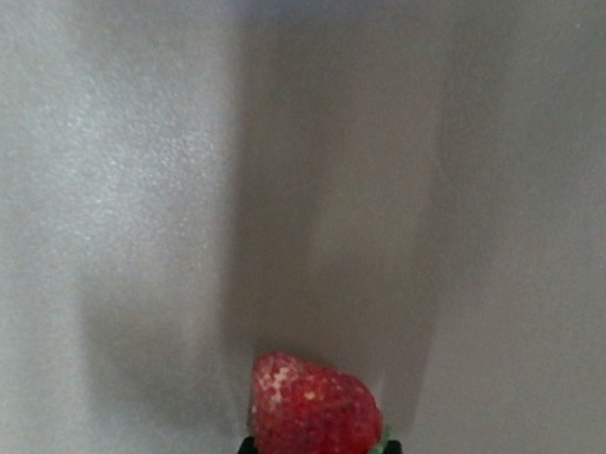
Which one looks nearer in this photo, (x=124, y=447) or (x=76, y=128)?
(x=76, y=128)

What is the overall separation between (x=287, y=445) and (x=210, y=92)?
0.081 m

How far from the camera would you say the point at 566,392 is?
0.155 m

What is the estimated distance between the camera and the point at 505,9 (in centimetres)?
12.6

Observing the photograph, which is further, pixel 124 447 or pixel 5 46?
pixel 124 447

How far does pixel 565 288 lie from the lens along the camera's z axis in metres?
0.146

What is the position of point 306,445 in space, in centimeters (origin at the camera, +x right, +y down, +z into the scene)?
(0.1, 5.0, 12.9)

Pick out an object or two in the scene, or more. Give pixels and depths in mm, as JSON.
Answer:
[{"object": "red strawberry", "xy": [311, 419], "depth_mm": 130}]

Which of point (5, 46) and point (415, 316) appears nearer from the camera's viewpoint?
point (5, 46)

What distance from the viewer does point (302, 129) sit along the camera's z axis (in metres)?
0.132

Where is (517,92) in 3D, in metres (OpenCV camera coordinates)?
(0.050, -0.031, 0.131)

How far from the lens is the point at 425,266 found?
0.466 feet

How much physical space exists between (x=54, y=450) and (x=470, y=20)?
0.147 metres

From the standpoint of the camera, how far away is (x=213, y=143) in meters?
0.132

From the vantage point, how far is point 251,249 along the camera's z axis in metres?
0.139

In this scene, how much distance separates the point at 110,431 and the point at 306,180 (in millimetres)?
82

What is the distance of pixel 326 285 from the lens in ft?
0.468

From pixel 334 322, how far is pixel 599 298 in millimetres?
72
